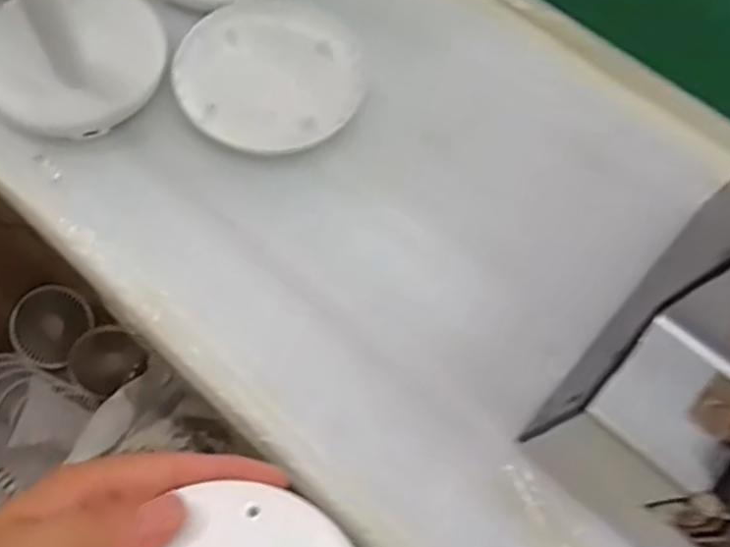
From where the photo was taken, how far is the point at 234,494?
23.5cm

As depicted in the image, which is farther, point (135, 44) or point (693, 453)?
point (135, 44)

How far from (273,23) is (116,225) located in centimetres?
16.3

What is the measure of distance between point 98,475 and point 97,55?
0.243 metres

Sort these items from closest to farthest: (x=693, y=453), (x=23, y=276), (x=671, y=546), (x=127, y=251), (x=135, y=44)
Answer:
(x=693, y=453)
(x=671, y=546)
(x=127, y=251)
(x=135, y=44)
(x=23, y=276)

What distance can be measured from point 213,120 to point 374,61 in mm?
107

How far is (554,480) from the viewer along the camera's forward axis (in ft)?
1.050

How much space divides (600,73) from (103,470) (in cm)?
36.3

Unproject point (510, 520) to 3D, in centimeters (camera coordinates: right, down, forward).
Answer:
(6.5, 11.3, 31.1)

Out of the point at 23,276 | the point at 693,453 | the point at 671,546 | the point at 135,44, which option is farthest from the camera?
the point at 23,276

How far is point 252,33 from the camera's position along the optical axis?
401 millimetres

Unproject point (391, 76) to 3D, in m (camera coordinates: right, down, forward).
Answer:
(0.015, -0.119, 0.402)

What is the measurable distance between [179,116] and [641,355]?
0.869 ft

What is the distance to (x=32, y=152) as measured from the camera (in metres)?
0.355

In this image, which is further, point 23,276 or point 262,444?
point 23,276

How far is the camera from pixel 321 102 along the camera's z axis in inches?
15.25

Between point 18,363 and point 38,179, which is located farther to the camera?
point 18,363

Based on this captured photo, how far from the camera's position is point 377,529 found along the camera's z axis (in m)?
0.305

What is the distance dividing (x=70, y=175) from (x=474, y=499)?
274mm

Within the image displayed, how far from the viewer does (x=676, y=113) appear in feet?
1.323

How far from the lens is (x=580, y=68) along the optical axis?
16.76 inches

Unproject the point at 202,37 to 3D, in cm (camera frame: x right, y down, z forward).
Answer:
(-9.9, -14.3, 39.1)

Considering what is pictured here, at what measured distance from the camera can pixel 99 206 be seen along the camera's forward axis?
13.75 inches
